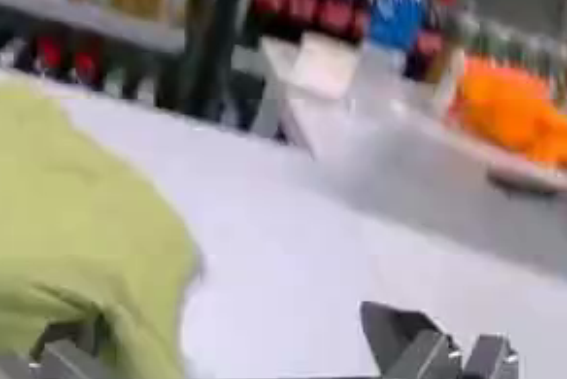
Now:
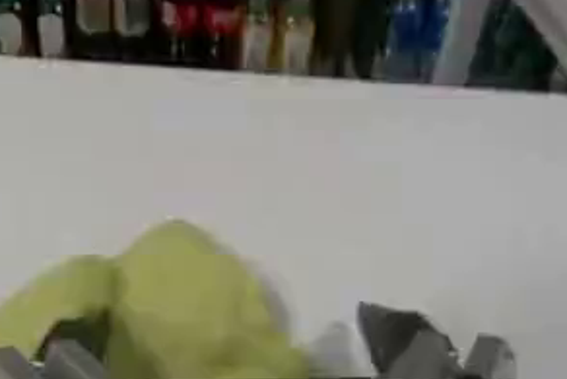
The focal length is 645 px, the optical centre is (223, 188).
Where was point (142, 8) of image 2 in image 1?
hidden
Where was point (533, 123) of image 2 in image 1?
[230, 143]
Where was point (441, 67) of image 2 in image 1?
hidden
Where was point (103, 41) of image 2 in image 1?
out of view
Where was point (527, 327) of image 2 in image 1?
[177, 200]
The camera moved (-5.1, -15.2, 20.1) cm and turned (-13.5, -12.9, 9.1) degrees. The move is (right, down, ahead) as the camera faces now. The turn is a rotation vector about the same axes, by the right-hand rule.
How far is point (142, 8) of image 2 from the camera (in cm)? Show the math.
Match in image 1: hidden, so can't triangulate
Depth by eye ≈ 109.1 cm
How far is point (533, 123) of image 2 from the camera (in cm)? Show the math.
Match in image 1: (230, 143)
Lens distortion: small
Corrected for the turn = (230, 143) rotated by (13.5, 12.9, -9.1) degrees = (361, -32)
Disparity in x = 361 − 533 = -172 px
Pixels from centre = 361 − 223 = 138 px
Depth = (focal length × move right − pixels from centre × move ahead) ÷ disparity = (645 × (-5.1) − 138 × 20.1) ÷ (-172) = (-3289.5 − 2773.8) ÷ (-172) = -6063.3 ÷ (-172) = 35.3 cm
